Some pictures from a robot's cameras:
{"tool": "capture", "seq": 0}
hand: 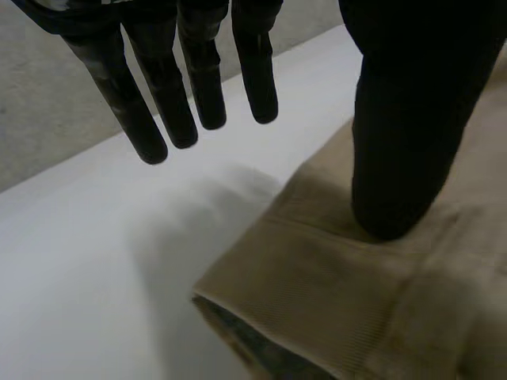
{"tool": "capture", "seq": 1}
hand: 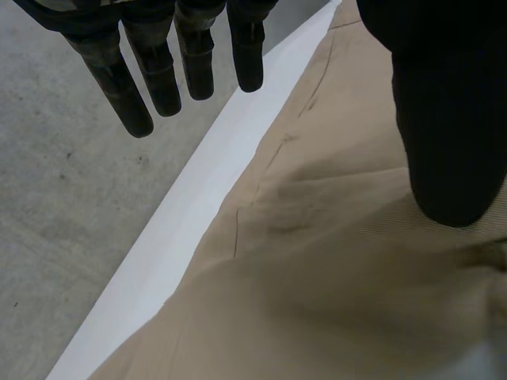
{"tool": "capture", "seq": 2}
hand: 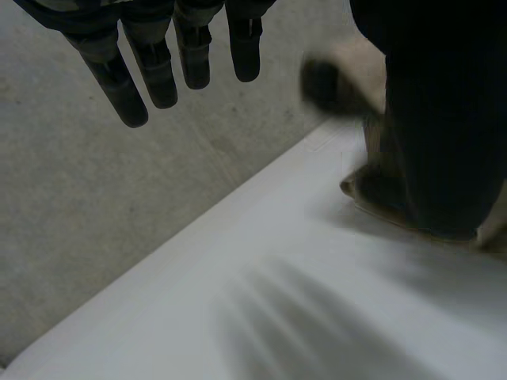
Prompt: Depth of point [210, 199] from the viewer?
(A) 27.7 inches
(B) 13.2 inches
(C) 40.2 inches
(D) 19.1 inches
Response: A

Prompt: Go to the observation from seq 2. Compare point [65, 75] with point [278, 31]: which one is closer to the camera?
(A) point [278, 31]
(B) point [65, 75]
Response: B

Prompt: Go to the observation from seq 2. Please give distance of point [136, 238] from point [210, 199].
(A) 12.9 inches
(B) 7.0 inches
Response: B

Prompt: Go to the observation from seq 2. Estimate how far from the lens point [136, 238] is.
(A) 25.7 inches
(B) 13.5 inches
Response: A

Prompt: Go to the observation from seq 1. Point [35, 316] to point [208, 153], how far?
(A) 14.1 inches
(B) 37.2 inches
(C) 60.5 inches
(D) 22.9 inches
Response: A

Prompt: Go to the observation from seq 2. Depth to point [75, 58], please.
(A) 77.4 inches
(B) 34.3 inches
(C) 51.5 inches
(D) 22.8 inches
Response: D

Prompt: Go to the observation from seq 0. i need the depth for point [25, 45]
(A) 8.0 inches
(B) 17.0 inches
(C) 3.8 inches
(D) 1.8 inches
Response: B

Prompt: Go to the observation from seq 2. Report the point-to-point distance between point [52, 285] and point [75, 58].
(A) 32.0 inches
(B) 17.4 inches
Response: B

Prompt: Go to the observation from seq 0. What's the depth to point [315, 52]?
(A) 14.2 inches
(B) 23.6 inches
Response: B

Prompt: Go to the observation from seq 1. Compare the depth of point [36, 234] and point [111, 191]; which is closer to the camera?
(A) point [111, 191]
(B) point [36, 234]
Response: B

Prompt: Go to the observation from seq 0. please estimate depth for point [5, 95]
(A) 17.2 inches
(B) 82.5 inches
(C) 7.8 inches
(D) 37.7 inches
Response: A

